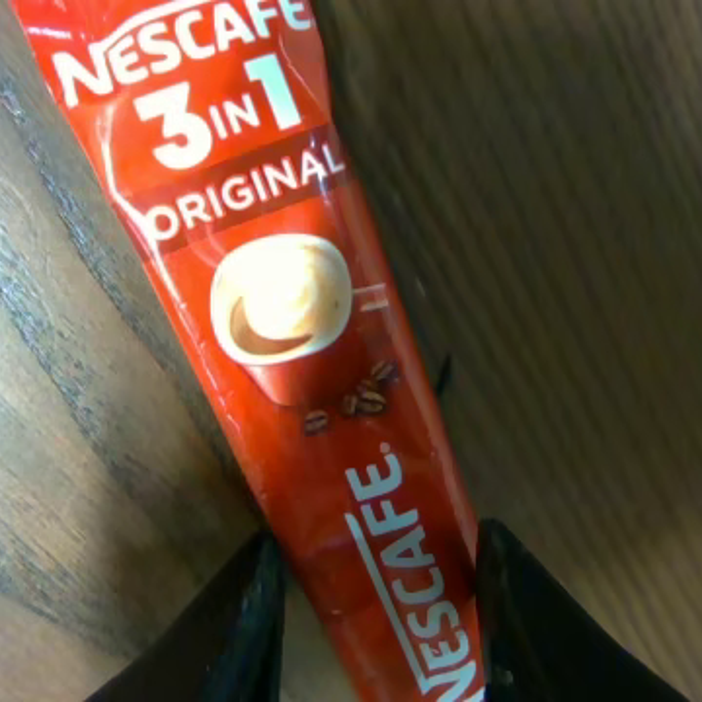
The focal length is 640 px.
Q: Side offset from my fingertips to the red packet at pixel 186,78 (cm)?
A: Roughly 1.9 cm left.
